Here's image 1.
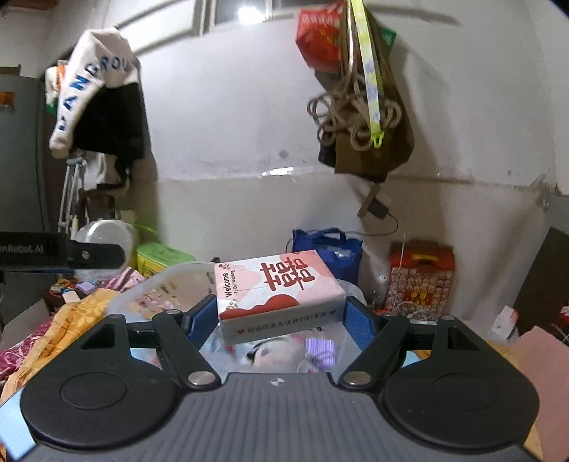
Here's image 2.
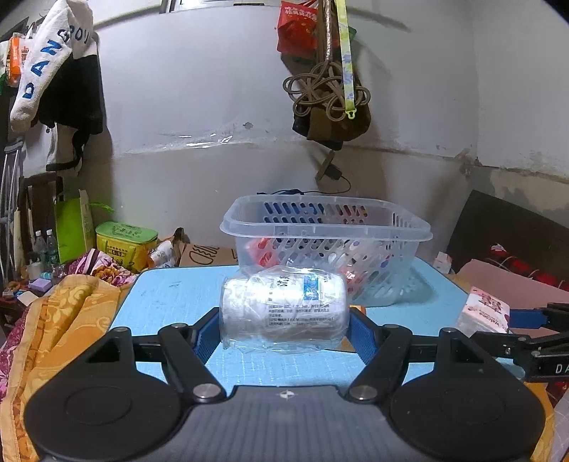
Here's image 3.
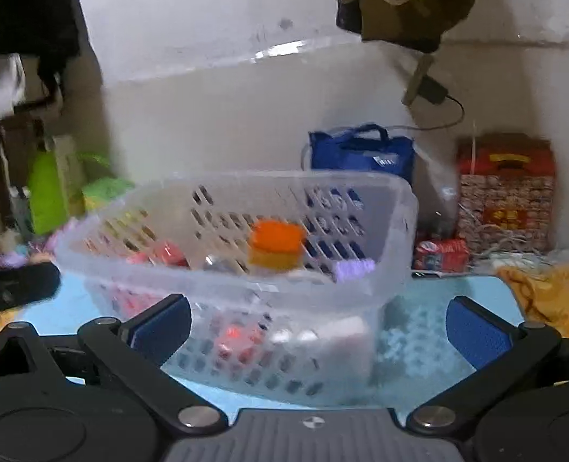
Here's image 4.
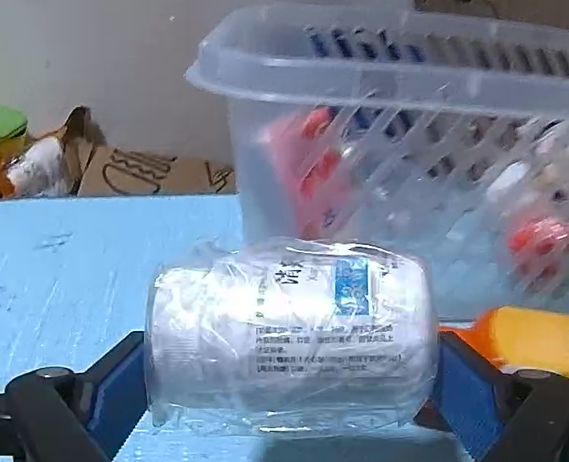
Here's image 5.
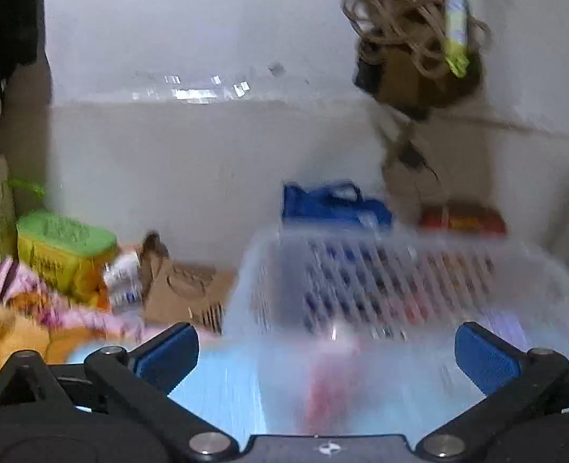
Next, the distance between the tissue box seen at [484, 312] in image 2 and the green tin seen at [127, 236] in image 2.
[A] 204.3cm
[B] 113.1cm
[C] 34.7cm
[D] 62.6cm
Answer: B
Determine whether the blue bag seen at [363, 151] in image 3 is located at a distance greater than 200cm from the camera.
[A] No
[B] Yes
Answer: A
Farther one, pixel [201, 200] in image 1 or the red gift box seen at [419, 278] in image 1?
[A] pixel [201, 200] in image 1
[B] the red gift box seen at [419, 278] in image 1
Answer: A
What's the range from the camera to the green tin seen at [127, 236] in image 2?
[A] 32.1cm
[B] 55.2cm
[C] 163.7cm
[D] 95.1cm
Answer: D
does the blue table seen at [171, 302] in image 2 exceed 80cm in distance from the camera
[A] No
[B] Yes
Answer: A
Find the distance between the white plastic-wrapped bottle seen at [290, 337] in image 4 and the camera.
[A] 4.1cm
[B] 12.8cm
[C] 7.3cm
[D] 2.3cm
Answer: B
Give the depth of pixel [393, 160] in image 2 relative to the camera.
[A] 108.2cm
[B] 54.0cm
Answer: A
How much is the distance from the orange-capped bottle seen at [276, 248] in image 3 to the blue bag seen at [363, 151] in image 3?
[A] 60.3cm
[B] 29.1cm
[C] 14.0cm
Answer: A
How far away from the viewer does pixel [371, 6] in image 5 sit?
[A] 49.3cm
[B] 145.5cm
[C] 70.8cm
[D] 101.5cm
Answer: C
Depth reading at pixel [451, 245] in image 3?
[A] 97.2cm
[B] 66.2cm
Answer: A
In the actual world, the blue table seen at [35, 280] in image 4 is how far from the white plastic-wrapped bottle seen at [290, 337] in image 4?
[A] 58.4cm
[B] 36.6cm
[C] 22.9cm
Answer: C
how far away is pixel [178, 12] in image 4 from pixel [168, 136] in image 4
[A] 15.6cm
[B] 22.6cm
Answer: B
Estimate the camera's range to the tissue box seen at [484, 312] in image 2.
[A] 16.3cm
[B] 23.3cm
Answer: A
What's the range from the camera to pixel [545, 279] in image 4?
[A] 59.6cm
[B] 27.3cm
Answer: B
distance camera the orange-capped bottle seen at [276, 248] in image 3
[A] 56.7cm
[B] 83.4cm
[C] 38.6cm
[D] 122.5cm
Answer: C
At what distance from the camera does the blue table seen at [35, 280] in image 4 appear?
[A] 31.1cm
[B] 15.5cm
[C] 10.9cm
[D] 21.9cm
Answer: A
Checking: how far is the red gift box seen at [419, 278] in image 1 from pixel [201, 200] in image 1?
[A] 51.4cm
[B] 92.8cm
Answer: B
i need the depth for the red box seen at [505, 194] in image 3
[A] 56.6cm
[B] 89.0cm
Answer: B
